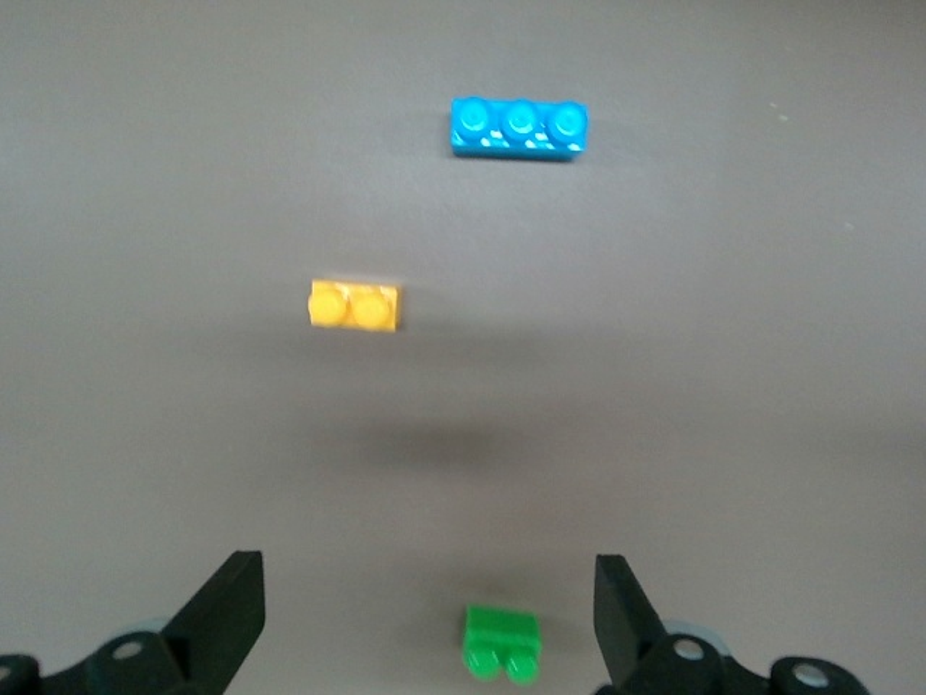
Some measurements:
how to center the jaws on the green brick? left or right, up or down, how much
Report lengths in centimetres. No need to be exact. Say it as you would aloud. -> four centimetres to the right, twenty centimetres down
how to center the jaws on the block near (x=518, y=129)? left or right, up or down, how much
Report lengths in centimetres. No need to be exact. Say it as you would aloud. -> four centimetres to the right, nineteen centimetres up
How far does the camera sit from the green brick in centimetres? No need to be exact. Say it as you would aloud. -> forty-seven centimetres
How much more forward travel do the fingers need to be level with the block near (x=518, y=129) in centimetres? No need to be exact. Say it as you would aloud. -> twenty-three centimetres
